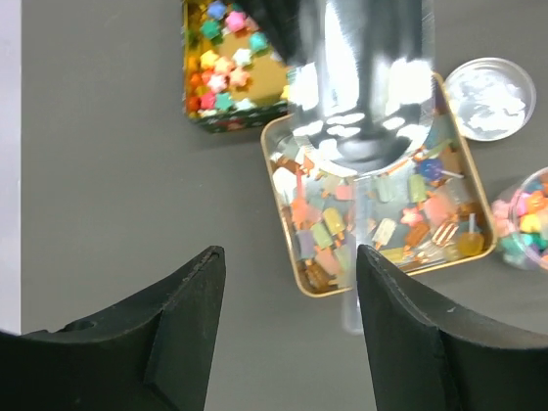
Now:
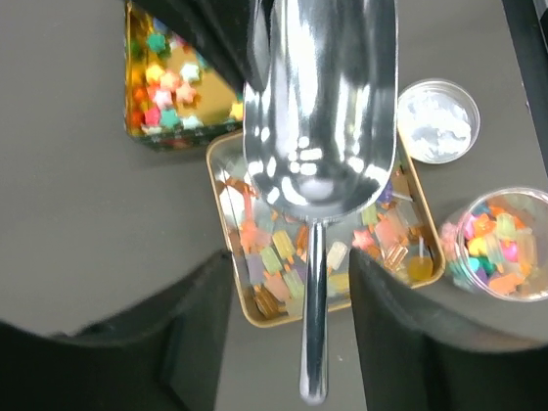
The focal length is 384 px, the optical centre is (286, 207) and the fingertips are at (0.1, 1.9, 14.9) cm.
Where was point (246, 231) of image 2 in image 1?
[297, 208]
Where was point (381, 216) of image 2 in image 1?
[430, 194]
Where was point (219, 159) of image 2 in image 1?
[271, 139]
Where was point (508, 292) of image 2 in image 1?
out of view
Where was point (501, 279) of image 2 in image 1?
out of view
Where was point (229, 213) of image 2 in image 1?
[281, 191]
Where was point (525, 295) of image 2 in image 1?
out of view
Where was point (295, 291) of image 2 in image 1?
[345, 265]
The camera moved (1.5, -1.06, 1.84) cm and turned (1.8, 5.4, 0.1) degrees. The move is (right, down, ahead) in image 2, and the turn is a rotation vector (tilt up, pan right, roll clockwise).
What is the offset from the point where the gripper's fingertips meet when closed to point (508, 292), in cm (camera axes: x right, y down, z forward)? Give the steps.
Same point in image 1: out of view, so can't triangulate
Depth by eye ≈ 33.0 cm
Right of the camera ≈ 19.3 cm
Down from the camera ≈ 7.4 cm
Offset = (right, down, depth) - fingertips = (19.3, 7.4, 33.0) - (0.1, 1.9, 14.9) = (19.2, 5.5, 18.1) cm
Between the fingers? no
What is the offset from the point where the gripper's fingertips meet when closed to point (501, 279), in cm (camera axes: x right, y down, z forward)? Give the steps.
Same point in image 1: out of view, so can't triangulate
Depth by eye ≈ 33.3 cm
Right of the camera ≈ 18.9 cm
Down from the camera ≈ 6.3 cm
Offset = (right, down, depth) - fingertips = (18.9, 6.3, 33.3) - (0.1, 1.9, 14.9) = (18.8, 4.4, 18.4) cm
Between the fingers? no
